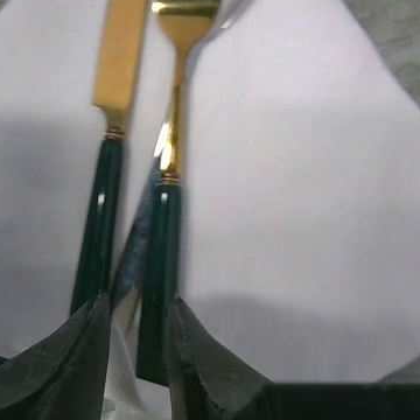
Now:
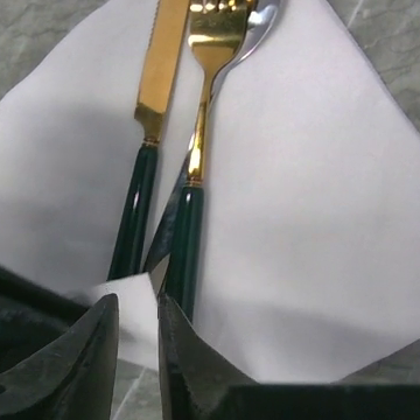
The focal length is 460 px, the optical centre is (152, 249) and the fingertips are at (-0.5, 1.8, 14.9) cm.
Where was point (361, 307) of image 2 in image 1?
[369, 312]
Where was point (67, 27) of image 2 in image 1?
out of view
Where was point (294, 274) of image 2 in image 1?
[291, 278]
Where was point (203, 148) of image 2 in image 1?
[178, 139]
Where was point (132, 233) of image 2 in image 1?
[98, 243]
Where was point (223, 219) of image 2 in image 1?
[204, 221]
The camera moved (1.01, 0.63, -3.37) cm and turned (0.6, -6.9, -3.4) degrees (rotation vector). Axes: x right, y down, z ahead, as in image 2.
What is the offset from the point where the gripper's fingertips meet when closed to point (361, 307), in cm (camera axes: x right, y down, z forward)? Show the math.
Same point in image 1: (369, 312)
Lens distortion: small
Without the rotation = (369, 312) rotated by (-0.6, 6.9, 3.4) degrees = (437, 337)
Shift in x = 437 - 361 = 76 px
Pixels from centre = 437 - 152 = 285 px
Depth = (focal length * move right - pixels from centre * move ahead) / shift = (460 * 1.01 - 285 * (-3.37)) / 76 = (464.6 - (-960.45)) / 76 = 1425.05 / 76 = 18.8 cm
Right of the camera = (x - centre x) * depth / focal length = (361 - 152) * 18.8 / 460 = 8.5 cm
Down from the camera = (y - centre y) * depth / focal length = (307 - 249) * 18.8 / 460 = 2.4 cm
From the fingertips = (right, down, depth) - fingertips = (8.5, 2.4, 18.8) - (-0.5, 1.8, 14.9) = (9.0, 0.6, 3.9) cm
Between the fingers? no
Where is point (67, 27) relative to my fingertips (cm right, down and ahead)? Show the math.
Same point in image 1: out of view, so can't triangulate
Estimated depth: about 22.8 cm
Right of the camera = (x - centre x) * depth / focal length = (67 - 152) * 22.8 / 460 = -4.2 cm
Down from the camera = (y - centre y) * depth / focal length = (27 - 249) * 22.8 / 460 = -11.0 cm
From the fingertips = (right, down, depth) - fingertips = (-4.2, -11.0, 22.8) - (-0.5, 1.8, 14.9) = (-3.7, -12.8, 7.9) cm
Between the fingers? no
